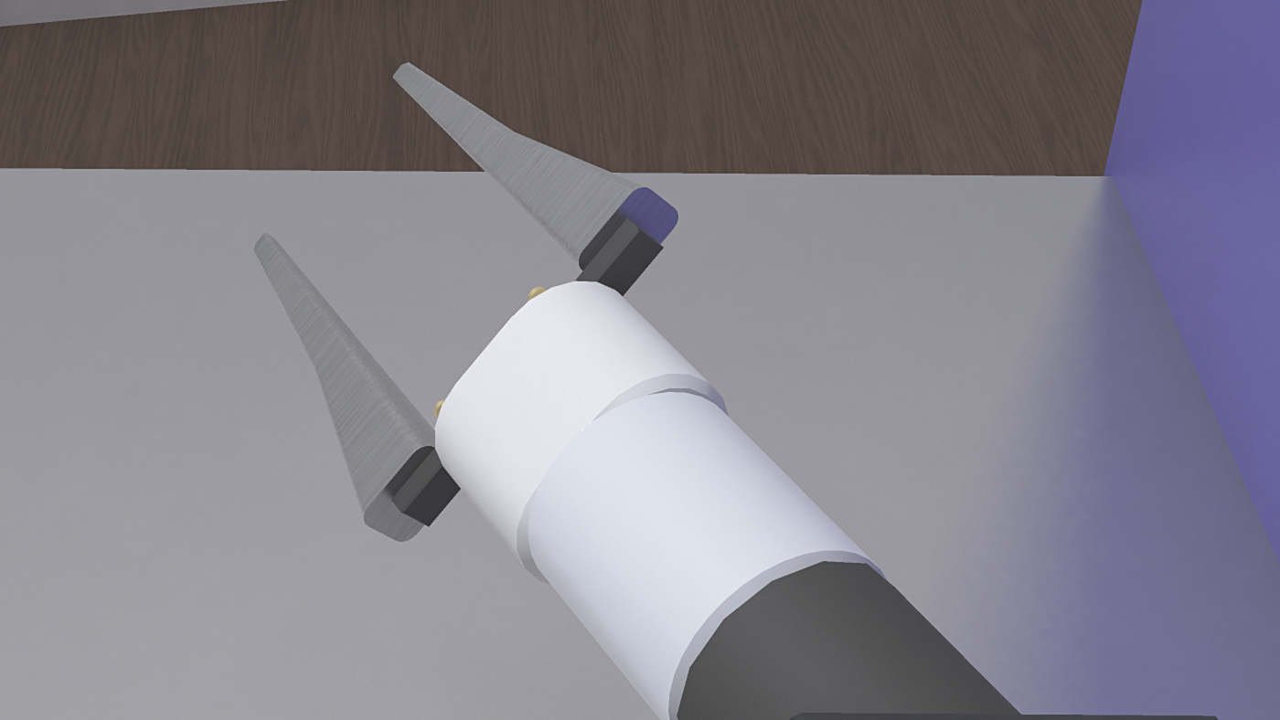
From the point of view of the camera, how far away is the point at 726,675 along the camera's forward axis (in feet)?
1.382

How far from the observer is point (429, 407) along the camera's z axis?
0.918 meters

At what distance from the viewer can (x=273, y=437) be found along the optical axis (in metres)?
0.898

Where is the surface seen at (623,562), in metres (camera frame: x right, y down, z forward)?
(-0.003, 0.041, 0.448)

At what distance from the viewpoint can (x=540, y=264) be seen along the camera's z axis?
3.286 feet

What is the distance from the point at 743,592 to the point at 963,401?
527 mm

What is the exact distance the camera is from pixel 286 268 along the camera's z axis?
0.591 meters

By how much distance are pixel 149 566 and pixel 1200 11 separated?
19.64 inches

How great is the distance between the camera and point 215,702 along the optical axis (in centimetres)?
78.4

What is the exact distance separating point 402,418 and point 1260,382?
47.0cm

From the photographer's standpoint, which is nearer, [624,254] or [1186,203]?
[624,254]

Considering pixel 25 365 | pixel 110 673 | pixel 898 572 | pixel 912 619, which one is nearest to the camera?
pixel 912 619

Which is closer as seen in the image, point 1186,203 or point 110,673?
point 110,673

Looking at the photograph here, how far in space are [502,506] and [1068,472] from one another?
46.8 cm

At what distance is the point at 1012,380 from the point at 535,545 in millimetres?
513

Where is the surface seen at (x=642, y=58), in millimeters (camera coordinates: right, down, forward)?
(3, -384, 2839)

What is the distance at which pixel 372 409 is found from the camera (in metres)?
0.541

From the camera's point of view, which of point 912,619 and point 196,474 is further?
point 196,474

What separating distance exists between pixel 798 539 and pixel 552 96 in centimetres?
235.1

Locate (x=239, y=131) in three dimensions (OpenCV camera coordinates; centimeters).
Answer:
(-47.7, -27.3, 265.3)

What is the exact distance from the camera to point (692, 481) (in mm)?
451

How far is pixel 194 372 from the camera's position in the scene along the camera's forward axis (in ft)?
3.043

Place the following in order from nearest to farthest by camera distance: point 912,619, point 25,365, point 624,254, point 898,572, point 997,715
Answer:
point 997,715 → point 912,619 → point 624,254 → point 898,572 → point 25,365
